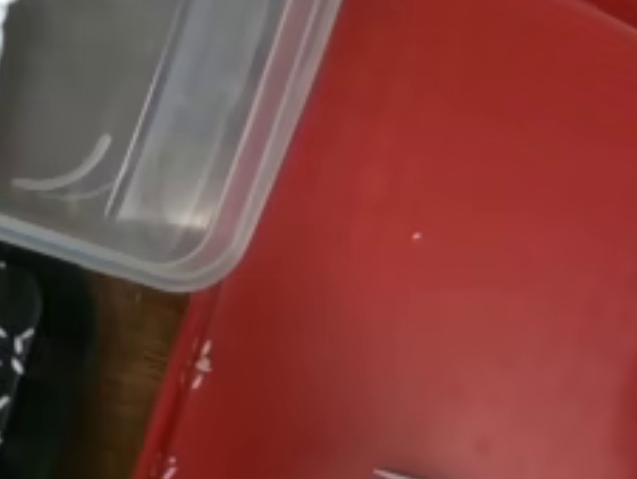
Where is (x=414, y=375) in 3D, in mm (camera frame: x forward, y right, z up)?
(387, 37, -55)

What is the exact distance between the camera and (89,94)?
31.9 centimetres

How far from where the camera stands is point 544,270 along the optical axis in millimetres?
415

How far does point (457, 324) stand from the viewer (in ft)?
1.299

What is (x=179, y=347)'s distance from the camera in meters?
0.340

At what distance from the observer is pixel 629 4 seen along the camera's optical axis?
0.422 meters

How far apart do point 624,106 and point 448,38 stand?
93 millimetres

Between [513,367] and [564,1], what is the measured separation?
0.513 ft

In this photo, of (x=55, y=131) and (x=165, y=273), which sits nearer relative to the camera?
(x=165, y=273)

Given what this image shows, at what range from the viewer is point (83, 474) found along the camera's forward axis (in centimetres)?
32.5

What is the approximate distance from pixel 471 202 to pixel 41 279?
181 millimetres

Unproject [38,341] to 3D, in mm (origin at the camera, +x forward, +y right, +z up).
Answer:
(315, -100, -36)

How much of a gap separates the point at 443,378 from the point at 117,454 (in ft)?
0.459

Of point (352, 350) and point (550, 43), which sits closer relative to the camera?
point (352, 350)

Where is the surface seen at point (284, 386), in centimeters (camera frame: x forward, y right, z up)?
(36.0, -1.5, -5.7)

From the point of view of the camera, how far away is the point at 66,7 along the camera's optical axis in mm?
314

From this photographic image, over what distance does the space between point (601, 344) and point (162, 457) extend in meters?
0.205

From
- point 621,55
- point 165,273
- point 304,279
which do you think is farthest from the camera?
point 621,55

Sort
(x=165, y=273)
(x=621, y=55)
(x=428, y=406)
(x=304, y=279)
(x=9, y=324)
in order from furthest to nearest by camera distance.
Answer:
(x=621, y=55) > (x=428, y=406) > (x=304, y=279) > (x=9, y=324) > (x=165, y=273)

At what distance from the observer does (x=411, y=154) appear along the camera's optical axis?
382mm

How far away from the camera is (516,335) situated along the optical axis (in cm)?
41.0
